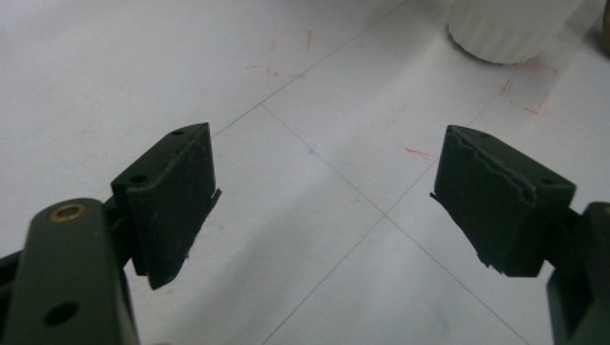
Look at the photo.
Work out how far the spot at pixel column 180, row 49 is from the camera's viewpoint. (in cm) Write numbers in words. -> Twenty centimetres.
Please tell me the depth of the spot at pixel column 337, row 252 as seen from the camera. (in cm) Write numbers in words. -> Fourteen centimetres.
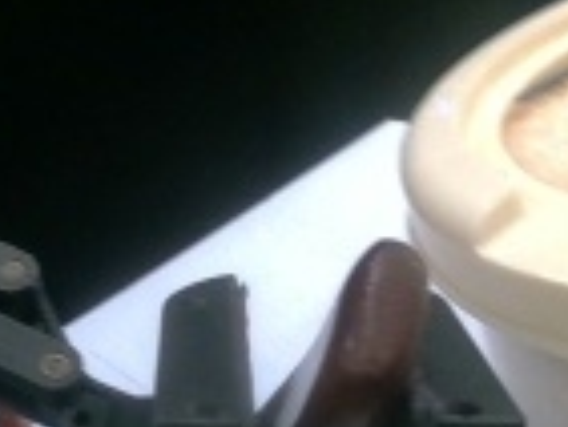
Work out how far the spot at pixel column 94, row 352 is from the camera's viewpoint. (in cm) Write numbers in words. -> Fifty-one centimetres.
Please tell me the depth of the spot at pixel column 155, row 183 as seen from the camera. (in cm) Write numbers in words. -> One hundred thirty-five centimetres.
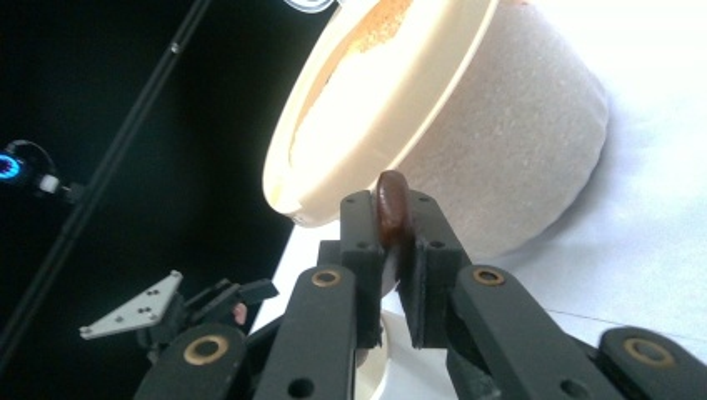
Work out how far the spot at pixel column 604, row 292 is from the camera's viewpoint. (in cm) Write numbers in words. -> Eighteen centimetres.
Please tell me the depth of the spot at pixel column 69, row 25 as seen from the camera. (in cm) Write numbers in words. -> One hundred three centimetres.
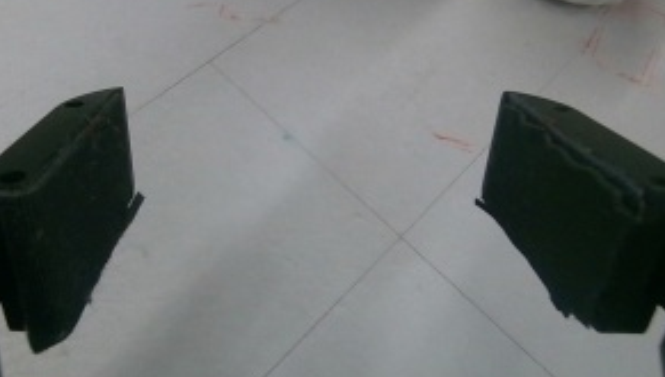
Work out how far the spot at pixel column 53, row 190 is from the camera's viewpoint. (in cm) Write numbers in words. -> Seven centimetres.
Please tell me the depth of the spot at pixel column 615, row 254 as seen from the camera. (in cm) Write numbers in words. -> Eight centimetres.
